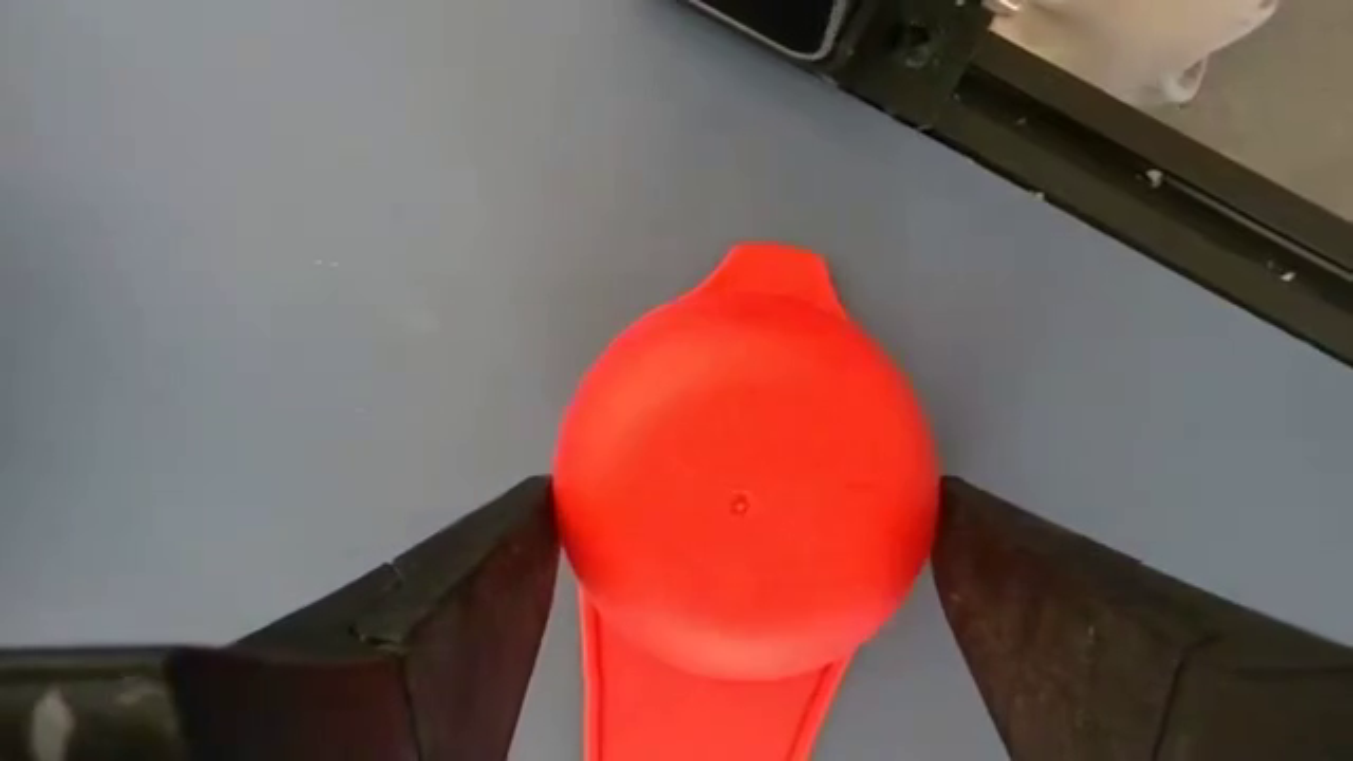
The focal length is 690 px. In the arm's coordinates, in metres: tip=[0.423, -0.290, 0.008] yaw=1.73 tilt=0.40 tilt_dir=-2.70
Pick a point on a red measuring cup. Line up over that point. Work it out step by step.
Red measuring cup: at (745, 504)
Spot straight below the gripper: (745, 506)
Gap right in the picture ≈ 0.001 m
Gap up in the picture ≈ 0.004 m
Picture right, in the arm's axes = (cos(yaw), sin(yaw)) = (cos(1.73), sin(1.73)) = (-0.159, 0.987)
Picture up, in the arm's axes = (-sin(yaw), cos(yaw)) = (-0.987, -0.159)
Move = gap right × picture right + gap up × picture up = 0.001 × (-0.159, 0.987) + 0.004 × (-0.987, -0.159) = (-0.004, 0.000) m
Goal = tip + move = (0.423, -0.290) + (-0.004, 0.000) = (0.419, -0.290) m
Distance to move = √((-0.004)² + 0.000²) = 0.004 m
Lined up already (within 0.02 m)? 0.004 < 0.02, so yes
